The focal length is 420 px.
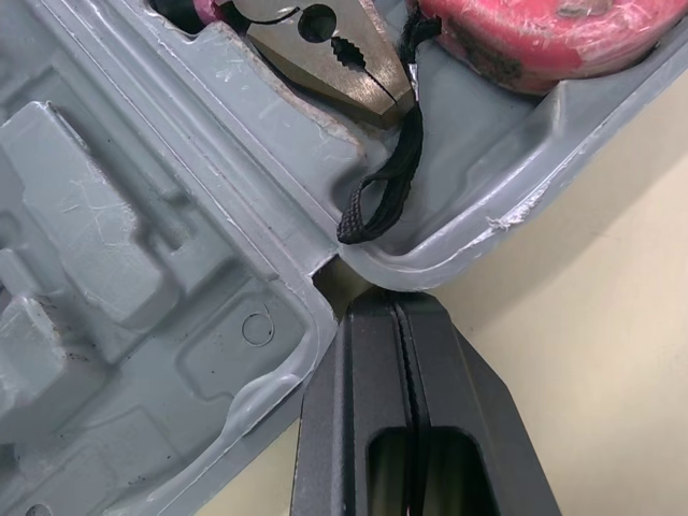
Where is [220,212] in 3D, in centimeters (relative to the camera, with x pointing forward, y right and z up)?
(9.1, -2.7, 1.0)

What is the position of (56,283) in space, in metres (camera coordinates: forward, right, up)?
(0.104, -0.072, -0.006)

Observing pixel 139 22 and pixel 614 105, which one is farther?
pixel 139 22

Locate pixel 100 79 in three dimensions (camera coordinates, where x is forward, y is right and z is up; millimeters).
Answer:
(103, -61, 44)

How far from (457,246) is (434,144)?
0.031 meters

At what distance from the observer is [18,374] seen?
9.3cm

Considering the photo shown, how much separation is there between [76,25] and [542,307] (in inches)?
5.35

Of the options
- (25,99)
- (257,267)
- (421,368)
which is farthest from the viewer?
(25,99)

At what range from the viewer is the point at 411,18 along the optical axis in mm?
102

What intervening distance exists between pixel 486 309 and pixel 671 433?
0.047 metres

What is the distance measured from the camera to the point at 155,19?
10.7 centimetres

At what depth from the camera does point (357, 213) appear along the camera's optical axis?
86 mm

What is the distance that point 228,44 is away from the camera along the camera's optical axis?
0.103 metres

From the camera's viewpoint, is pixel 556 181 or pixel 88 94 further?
pixel 88 94

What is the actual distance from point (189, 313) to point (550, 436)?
0.087m

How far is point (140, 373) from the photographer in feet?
0.326

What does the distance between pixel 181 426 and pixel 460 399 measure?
6.9 centimetres

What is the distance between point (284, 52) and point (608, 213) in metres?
0.087

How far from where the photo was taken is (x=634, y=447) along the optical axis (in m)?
0.092

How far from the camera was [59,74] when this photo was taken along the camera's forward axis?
110 mm

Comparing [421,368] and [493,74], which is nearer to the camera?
[421,368]

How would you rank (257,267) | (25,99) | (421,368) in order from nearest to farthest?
(421,368)
(257,267)
(25,99)

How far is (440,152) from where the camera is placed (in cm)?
10.0
